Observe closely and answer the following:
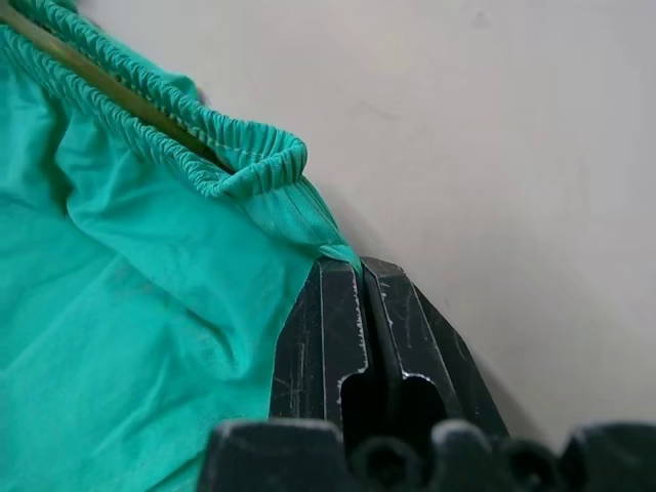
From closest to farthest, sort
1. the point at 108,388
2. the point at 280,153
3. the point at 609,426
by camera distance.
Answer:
the point at 609,426 → the point at 280,153 → the point at 108,388

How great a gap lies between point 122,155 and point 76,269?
1.73 inches

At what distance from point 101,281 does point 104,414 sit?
4.2 cm

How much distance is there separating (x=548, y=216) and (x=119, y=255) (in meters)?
0.14

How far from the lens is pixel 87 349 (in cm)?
12.3

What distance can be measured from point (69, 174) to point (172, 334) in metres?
0.07

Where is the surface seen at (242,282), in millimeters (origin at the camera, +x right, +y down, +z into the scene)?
(-22, 10, 106)

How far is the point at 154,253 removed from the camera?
0.12 metres

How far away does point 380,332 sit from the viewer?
0.214 ft

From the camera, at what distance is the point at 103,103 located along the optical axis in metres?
0.12

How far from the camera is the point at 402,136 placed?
141mm

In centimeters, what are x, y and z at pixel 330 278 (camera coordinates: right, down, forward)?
(0.1, 0.6, 7.3)

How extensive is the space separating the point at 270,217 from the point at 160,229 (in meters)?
0.05

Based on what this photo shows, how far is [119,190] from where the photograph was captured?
12.6 cm

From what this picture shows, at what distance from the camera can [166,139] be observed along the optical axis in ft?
0.34

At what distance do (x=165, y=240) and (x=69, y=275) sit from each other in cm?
4.6

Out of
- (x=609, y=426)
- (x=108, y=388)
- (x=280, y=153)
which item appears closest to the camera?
(x=609, y=426)

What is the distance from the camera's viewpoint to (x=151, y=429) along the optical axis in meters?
0.11

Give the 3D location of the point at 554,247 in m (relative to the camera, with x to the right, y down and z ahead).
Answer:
(0.066, 0.001, 0.116)

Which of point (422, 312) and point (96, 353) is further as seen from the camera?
point (96, 353)

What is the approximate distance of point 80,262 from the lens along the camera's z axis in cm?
13.7

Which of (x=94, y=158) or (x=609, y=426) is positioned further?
(x=94, y=158)

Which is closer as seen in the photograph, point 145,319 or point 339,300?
point 339,300
